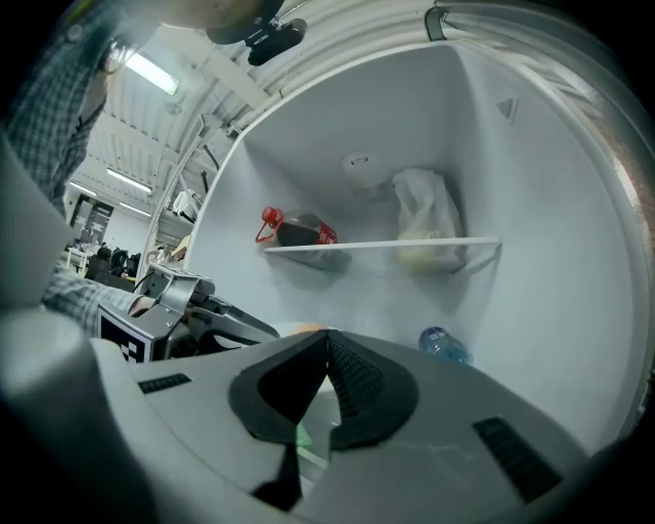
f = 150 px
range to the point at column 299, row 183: 40 cm
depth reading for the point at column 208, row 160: 88 cm
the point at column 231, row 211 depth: 27 cm
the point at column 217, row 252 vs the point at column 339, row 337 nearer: The point at column 339, row 337
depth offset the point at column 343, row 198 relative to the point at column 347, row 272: -8 cm
